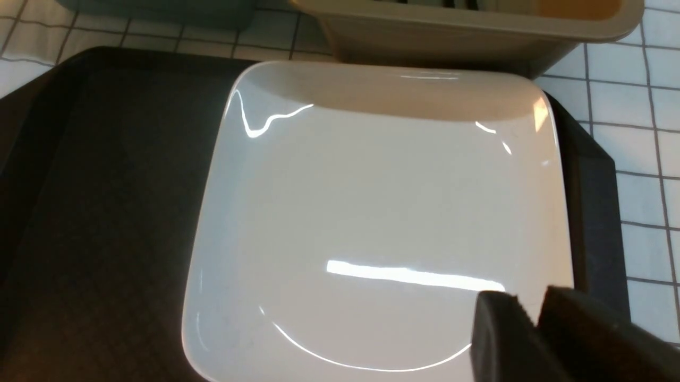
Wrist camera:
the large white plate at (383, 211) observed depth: 34 centimeters
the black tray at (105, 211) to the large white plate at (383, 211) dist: 19 centimeters
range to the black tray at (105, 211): 34 centimeters
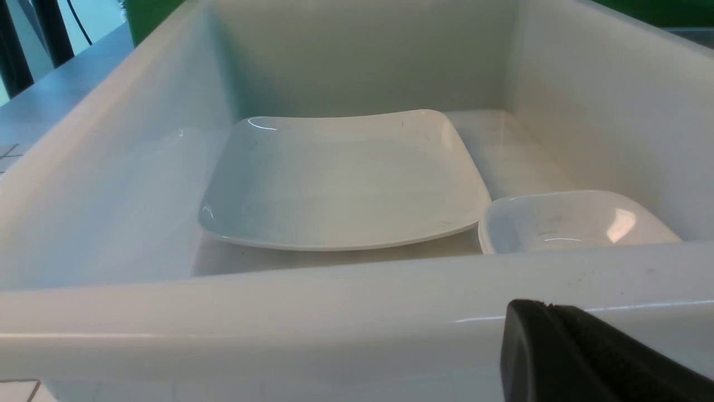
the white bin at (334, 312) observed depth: 14 centimeters
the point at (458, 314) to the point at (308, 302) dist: 4 centimeters
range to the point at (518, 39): 54 centimeters
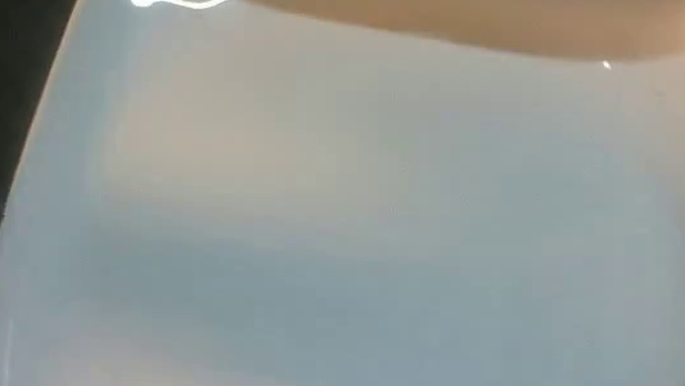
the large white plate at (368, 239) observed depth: 39 centimeters
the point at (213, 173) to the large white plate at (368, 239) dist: 6 centimeters
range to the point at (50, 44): 42 centimeters
